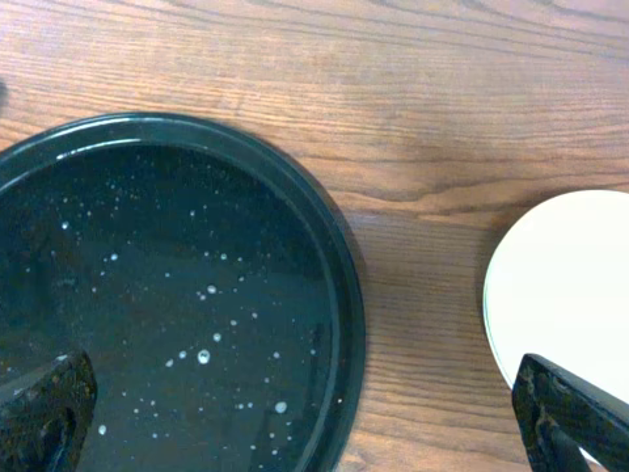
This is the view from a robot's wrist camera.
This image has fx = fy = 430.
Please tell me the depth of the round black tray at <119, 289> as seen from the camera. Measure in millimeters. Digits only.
310
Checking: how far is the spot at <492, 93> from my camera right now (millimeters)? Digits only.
395
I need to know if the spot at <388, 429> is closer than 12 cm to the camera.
no
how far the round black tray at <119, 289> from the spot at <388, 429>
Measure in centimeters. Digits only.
21
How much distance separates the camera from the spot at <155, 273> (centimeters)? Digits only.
32
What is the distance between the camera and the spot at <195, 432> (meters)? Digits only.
0.27
